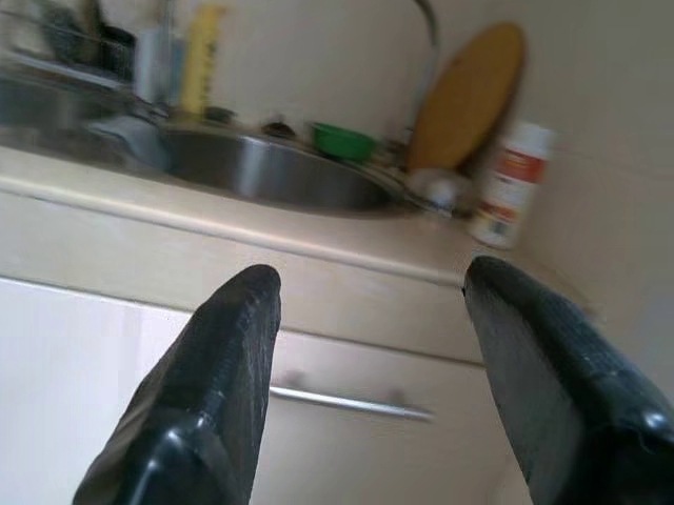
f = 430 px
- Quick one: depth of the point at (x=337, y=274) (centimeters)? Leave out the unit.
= 35.2
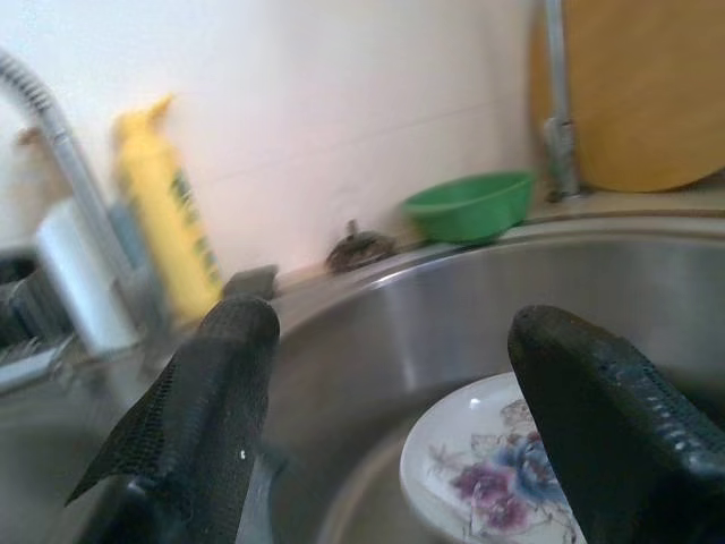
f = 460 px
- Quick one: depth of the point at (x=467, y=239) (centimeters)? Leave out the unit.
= 45.5
